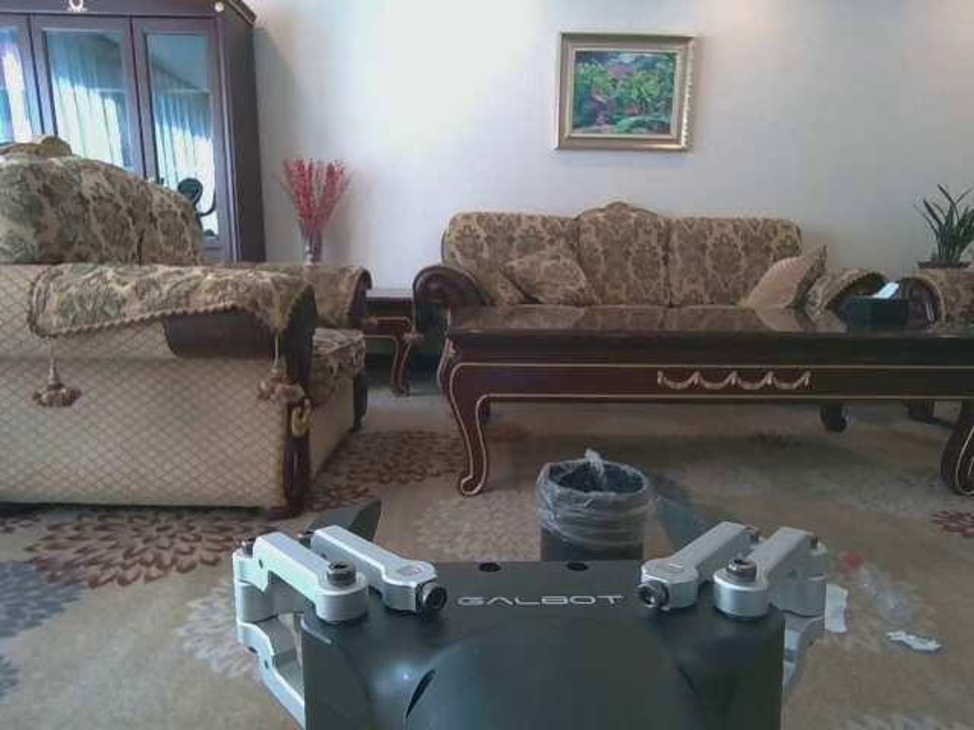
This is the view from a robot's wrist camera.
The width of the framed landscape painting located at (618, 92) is 774 mm.
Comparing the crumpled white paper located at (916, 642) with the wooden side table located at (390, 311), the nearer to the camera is the crumpled white paper.
